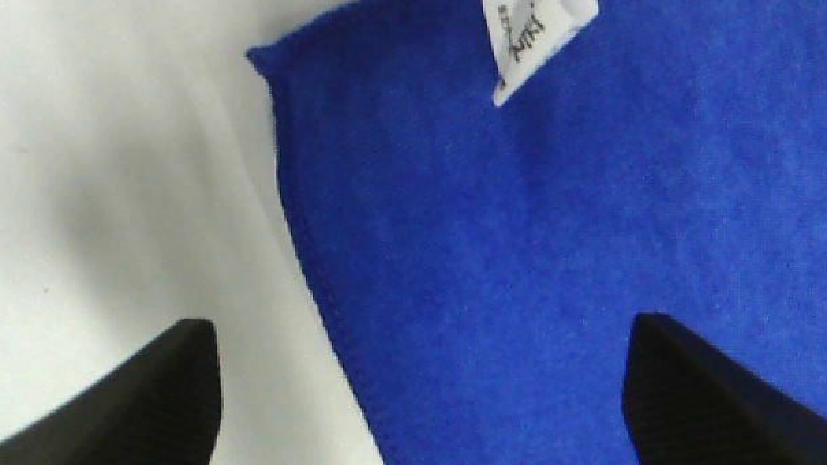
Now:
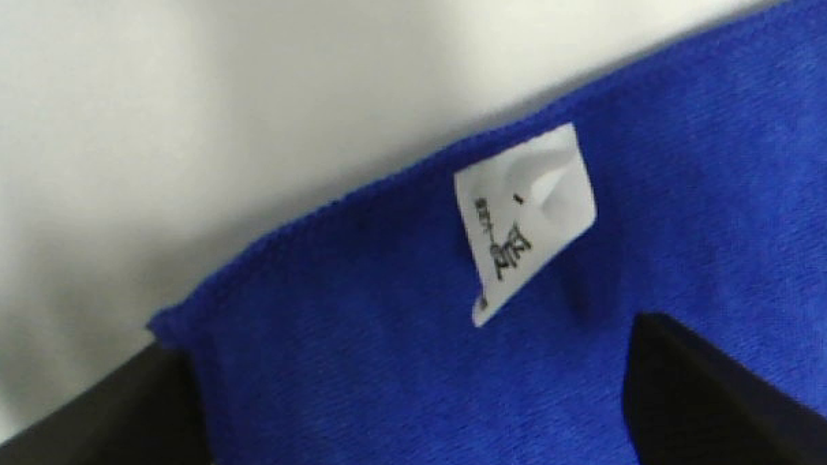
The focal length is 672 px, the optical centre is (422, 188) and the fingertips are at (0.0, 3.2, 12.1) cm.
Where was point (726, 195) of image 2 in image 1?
[708, 16]
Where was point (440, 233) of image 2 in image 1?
[466, 34]
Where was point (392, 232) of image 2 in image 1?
[428, 26]
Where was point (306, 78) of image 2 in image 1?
out of view
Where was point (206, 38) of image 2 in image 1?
out of view
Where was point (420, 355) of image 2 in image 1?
[447, 140]
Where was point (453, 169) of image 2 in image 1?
out of view
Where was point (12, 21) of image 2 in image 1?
out of view
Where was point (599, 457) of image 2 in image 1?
[591, 244]
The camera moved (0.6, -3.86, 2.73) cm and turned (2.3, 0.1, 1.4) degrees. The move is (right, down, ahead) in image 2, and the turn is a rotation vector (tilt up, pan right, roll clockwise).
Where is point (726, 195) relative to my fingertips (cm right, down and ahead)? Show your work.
In image 1: (708, 16)
Lens distortion: small
Without the rotation = (708, 16) rotated by (-2.3, -0.1, -1.4) degrees = (700, 38)
Parallax in y = 38 - 195 = -157 px
Pixels from centre = 38 - 188 = -150 px
Depth = (focal length · move down - pixels from centre · move ahead) / parallax = (672 · (-3.86) - (-150) · 2.73) / (-157) = (-2593.92 - (-409.5)) / (-157) = -2184.42 / (-157) = 13.9 cm
Right of the camera = (x - centre x) · depth / focal length = (726 - 422) · 13.9 / 672 = 6.3 cm
Down from the camera = (y - centre y) · depth / focal length = (195 - 188) · 13.9 / 672 = 0.1 cm
Offset = (right, down, depth) - fingertips = (6.3, 0.1, 13.9) - (0.0, 3.2, 12.1) = (6.3, -3.1, 1.8) cm
Between the fingers? no
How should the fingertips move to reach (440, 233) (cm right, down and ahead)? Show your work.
In image 1: (466, 34)
Lens distortion: small
Without the rotation = (466, 34) rotated by (-2.3, -0.1, -1.4) degrees = (461, 61)
Parallax in y = 61 - 233 = -172 px
Pixels from centre = 61 - 188 = -127 px
Depth = (focal length · move down - pixels from centre · move ahead) / parallax = (672 · (-3.86) - (-127) · 2.73) / (-172) = (-2593.92 - (-346.71)) / (-172) = -2247.21 / (-172) = 13.1 cm
Right of the camera = (x - centre x) · depth / focal length = (440 - 422) · 13.1 / 672 = 0.4 cm
Down from the camera = (y - centre y) · depth / focal length = (233 - 188) · 13.1 / 672 = 0.9 cm
Offset = (right, down, depth) - fingertips = (0.4, 0.9, 13.1) - (0.0, 3.2, 12.1) = (0.4, -2.3, 1.0) cm
Between the fingers? no
